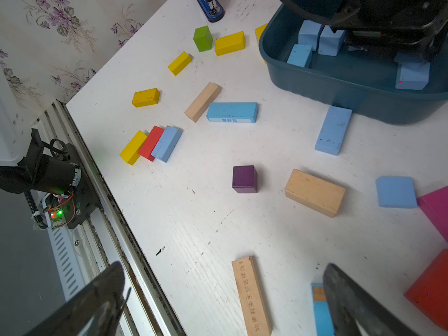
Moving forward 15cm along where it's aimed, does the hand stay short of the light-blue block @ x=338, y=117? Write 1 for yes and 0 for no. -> 1
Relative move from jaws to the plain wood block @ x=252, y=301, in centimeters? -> 3.1cm right, then 13.5cm down, then 6.6cm forward.
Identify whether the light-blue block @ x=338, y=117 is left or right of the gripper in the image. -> Right.
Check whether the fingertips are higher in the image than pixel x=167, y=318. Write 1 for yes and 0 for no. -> 1.
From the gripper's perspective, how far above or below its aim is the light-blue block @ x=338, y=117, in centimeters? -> 3.0cm up.
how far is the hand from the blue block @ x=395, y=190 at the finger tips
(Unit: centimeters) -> 22.2cm.
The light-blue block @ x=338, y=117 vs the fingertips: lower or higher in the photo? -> Higher.
